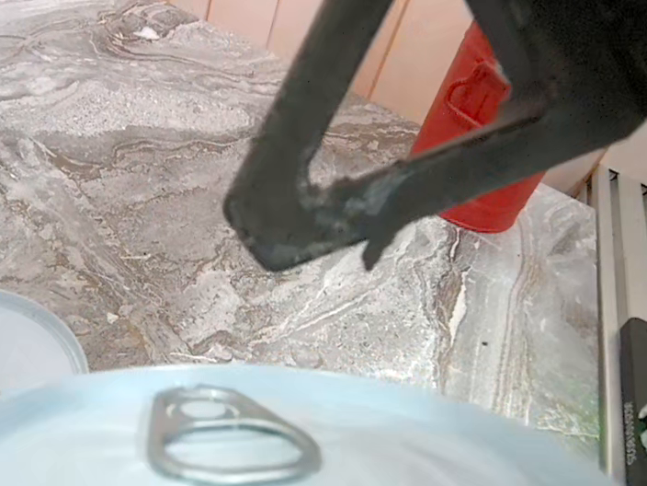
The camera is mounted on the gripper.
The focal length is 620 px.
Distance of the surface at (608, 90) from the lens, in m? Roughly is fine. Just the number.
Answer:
0.13
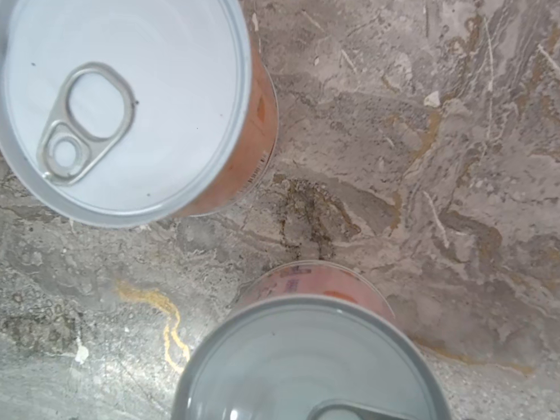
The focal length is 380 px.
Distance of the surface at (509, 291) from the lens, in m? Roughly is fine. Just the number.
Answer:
0.15
